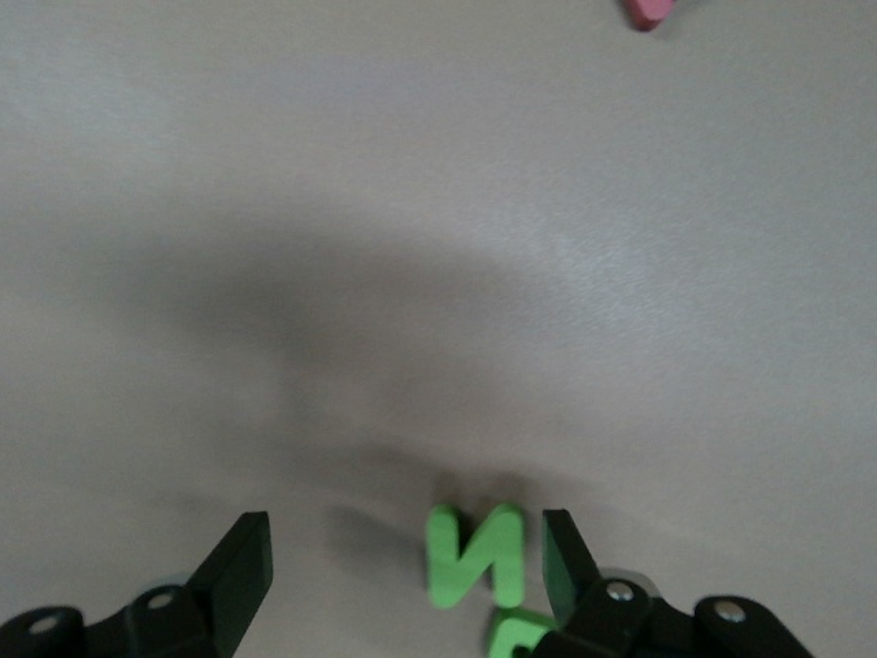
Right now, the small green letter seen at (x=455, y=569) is 2.1 centimeters from the gripper tips.
